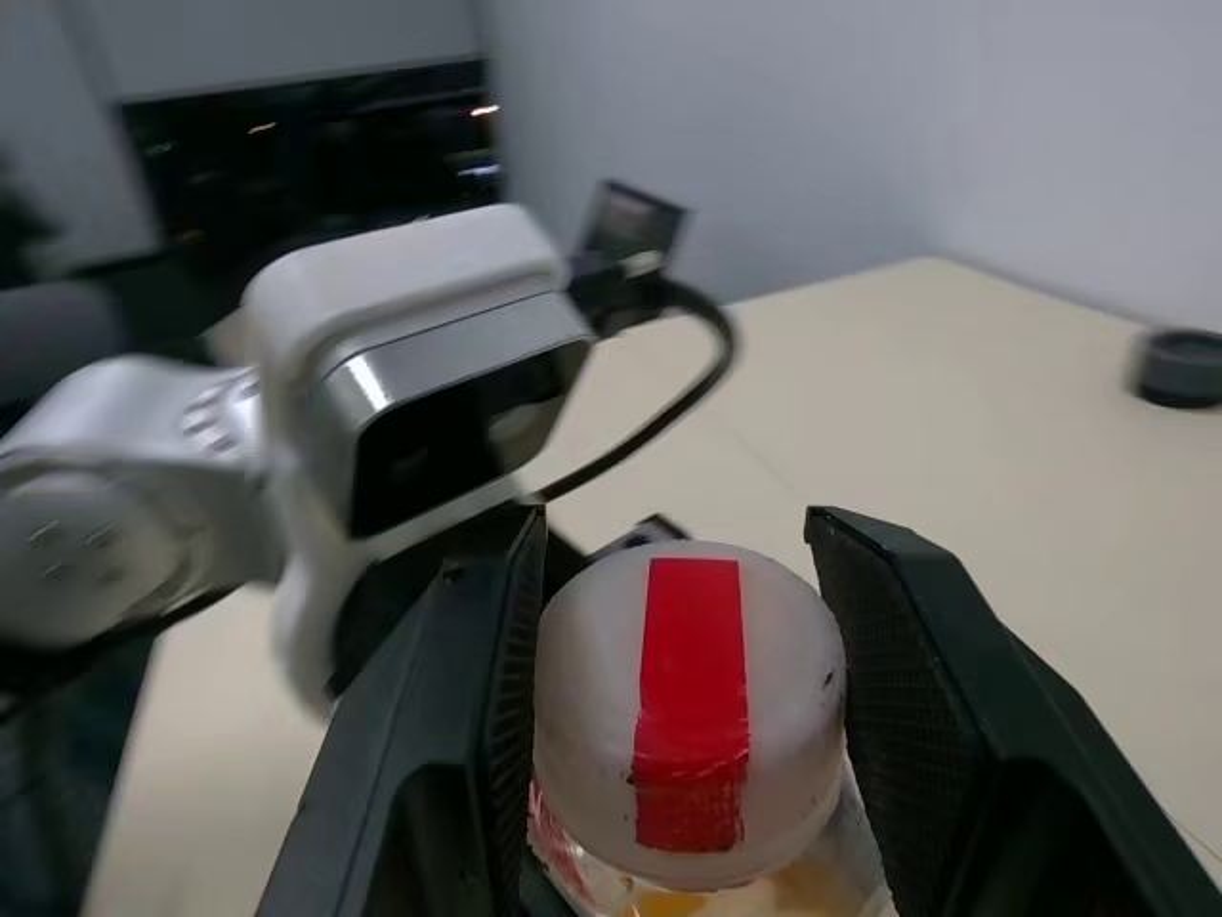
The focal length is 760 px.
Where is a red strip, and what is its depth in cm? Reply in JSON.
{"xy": [694, 730], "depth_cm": 7.4}
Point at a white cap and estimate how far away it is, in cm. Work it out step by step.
Location: (690, 669)
Opposite edges: (537, 711), (840, 719)
Span in the image = sqrt((840 - 537)^2 + (719 - 711)^2) = 303 px
Real span ≈ 3.3 cm
Distance = focal length * real span / span in the image = 760 * 3.3 / 303 = 8.3 cm
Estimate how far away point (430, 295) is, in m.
0.11
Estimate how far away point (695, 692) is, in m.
0.08
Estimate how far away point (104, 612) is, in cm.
19.8
